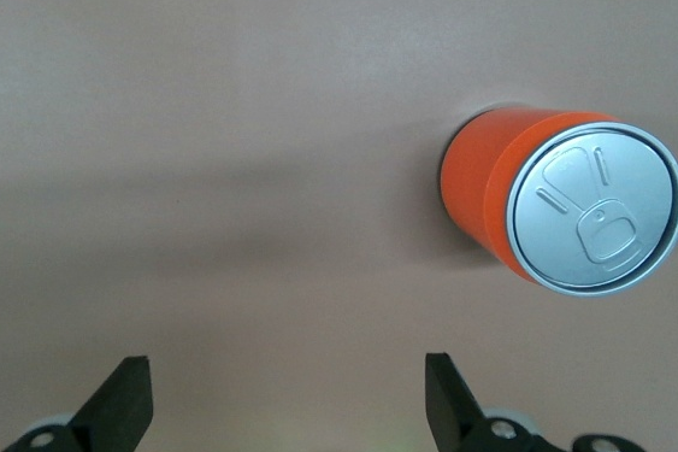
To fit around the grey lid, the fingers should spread 0.16 m.
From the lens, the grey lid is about 0.43 m away.
